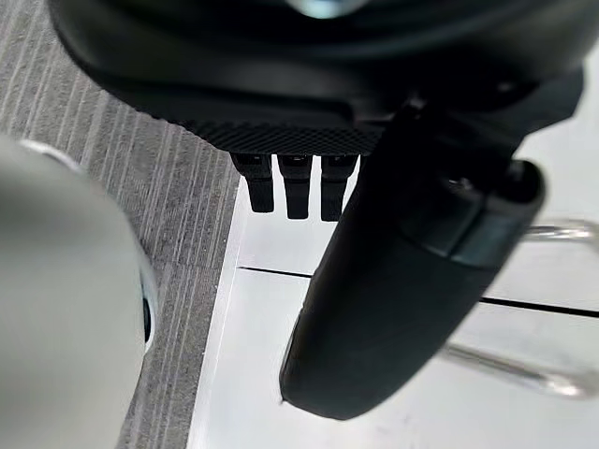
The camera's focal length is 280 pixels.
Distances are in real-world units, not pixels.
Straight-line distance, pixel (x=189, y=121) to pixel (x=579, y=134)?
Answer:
20 centimeters
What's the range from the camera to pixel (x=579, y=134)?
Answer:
15 centimeters
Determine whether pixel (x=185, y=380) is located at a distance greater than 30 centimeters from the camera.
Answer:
yes
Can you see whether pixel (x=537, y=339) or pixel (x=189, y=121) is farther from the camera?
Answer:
pixel (x=537, y=339)
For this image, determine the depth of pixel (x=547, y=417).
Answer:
13 centimeters
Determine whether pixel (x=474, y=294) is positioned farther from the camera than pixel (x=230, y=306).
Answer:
no
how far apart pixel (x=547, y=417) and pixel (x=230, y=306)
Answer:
50 centimeters
